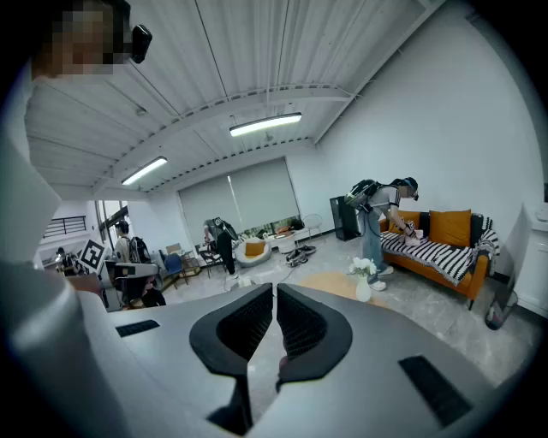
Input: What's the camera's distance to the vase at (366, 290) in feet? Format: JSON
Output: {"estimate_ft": 2.2}
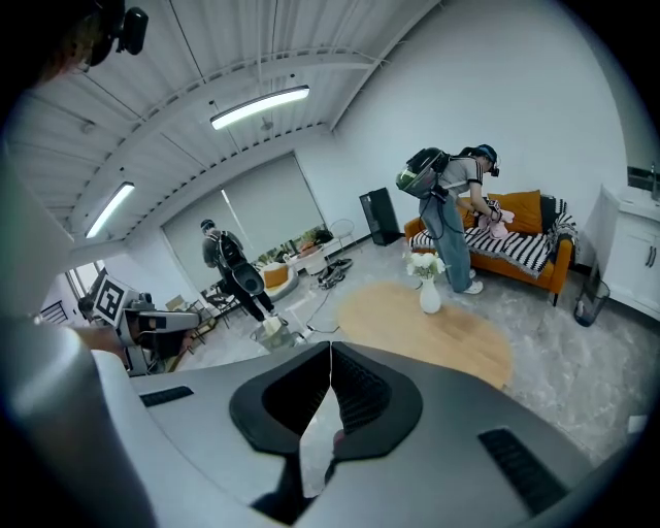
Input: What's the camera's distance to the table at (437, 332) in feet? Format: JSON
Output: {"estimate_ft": 1.9}
